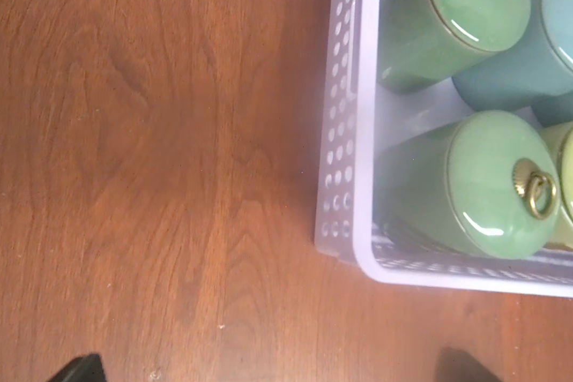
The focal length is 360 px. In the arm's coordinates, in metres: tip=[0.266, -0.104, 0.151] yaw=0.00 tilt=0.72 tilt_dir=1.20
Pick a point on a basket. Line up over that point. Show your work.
Basket: pixel (547, 287)
Going straight down, the gripper lands at: (207, 289)
Offset right in the picture ≈ 0.181 m
Offset up in the picture ≈ 0.003 m
Picture right, in the arm's axes = (cos(yaw), sin(yaw)) = (cos(0.00), sin(0.00)) = (1.000, 0.000)
Picture up, in the arm's axes = (-sin(yaw), cos(yaw)) = (0.000, 1.000)
Move = offset right * picture right + offset up * picture up = 0.181 * (1.000, 0.000) + 0.003 * (0.000, 1.000) = (0.181, 0.003) m
New position = tip + move = (0.266, -0.104) + (0.181, 0.003) = (0.447, -0.101) m
Length of the move = sqrt(0.181^2 + 0.003^2) = 0.181 m
Lined up to begin with (within 0.02 m)? 0.181 >= 0.02, so no
